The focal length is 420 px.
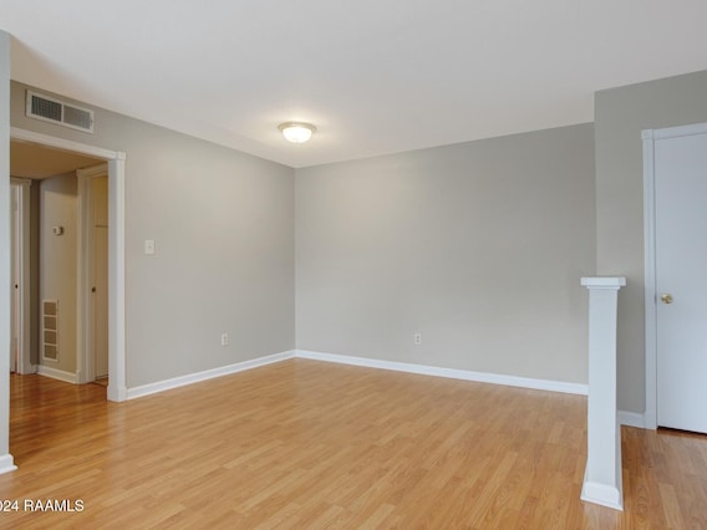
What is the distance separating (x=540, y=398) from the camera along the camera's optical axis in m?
3.70

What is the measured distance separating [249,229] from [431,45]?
10.5 ft

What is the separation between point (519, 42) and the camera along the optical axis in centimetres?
250

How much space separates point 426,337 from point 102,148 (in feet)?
11.9

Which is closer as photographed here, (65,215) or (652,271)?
(652,271)

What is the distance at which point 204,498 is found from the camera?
216 centimetres

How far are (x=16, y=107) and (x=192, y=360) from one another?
8.49 feet

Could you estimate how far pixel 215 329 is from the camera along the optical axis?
4638 mm

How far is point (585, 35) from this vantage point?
7.88 ft

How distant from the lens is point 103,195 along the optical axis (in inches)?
187

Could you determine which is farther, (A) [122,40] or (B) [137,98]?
(B) [137,98]

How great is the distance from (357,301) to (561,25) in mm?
3618

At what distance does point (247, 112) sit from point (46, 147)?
1561 mm

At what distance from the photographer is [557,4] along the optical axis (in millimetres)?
2125

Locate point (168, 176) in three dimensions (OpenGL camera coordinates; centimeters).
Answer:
(-181, 88, -420)

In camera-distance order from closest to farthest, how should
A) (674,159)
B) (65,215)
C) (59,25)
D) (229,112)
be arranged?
1. (59,25)
2. (674,159)
3. (229,112)
4. (65,215)

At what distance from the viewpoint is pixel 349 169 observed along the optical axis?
5316 millimetres

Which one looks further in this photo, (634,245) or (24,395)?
(24,395)

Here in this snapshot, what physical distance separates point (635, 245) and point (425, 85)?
1973 mm

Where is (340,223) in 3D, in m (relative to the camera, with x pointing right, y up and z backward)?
(-0.16, 0.54, -5.39)

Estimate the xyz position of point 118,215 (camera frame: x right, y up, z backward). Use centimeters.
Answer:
(-208, 44, -381)

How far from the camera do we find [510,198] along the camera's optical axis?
417 centimetres

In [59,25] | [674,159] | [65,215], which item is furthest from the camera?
[65,215]
